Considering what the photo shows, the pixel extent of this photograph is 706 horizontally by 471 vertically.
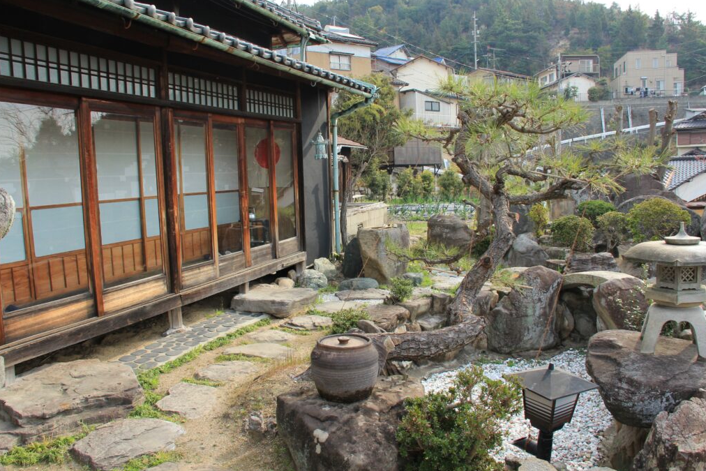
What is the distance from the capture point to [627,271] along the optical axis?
11131 millimetres

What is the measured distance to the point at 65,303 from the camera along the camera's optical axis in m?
5.46

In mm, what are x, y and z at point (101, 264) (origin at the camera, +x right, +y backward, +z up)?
(-2828, -5918, -322)

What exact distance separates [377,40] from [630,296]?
5833 centimetres

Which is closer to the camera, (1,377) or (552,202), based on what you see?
(1,377)

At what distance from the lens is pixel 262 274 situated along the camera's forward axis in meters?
8.75

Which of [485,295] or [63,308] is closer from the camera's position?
[63,308]

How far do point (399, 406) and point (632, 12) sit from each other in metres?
76.6

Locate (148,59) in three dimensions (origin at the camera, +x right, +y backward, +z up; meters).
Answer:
(-2.50, -6.44, 2.15)

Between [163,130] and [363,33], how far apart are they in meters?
59.1

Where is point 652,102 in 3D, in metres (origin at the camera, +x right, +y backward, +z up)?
(26.96, -47.29, 11.98)

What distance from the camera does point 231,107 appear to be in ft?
26.6

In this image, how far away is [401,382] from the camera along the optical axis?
473cm

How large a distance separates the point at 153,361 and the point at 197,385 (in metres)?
0.89

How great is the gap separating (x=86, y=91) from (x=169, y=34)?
1.12m

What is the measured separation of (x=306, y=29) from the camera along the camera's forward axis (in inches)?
403

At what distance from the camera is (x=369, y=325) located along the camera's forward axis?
20.5 ft

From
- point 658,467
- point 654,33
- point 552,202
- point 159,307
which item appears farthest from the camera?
point 654,33

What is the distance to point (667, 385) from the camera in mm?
4873

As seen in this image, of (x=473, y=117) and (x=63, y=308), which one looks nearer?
(x=63, y=308)

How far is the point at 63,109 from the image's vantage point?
552 cm

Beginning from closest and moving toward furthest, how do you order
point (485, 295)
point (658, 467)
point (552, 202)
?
point (658, 467) < point (485, 295) < point (552, 202)

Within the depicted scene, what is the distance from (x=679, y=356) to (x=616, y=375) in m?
0.79
